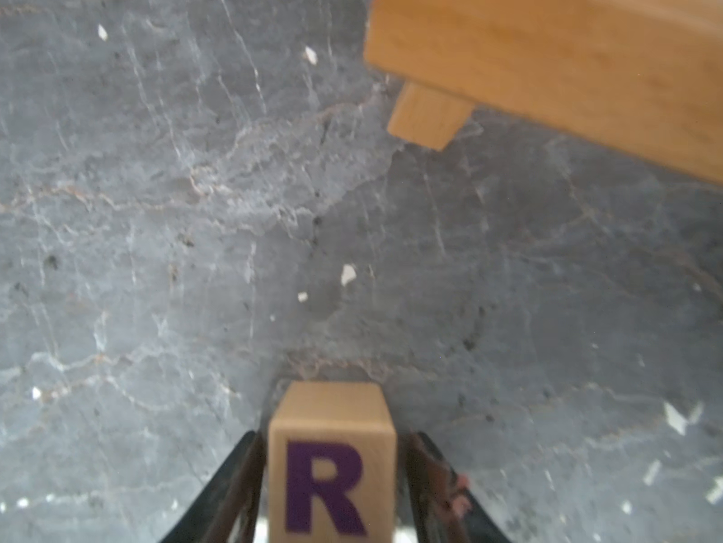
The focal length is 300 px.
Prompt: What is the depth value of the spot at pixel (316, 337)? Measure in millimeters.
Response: 98 millimeters.

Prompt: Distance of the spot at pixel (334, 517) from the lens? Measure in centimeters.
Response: 6.8 centimeters.

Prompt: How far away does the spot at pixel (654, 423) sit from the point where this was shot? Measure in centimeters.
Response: 10.2 centimeters.

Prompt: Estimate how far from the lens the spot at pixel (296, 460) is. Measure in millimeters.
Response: 70 millimeters.

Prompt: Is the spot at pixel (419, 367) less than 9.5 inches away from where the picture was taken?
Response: Yes.

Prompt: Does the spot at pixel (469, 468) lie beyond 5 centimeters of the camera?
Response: Yes.

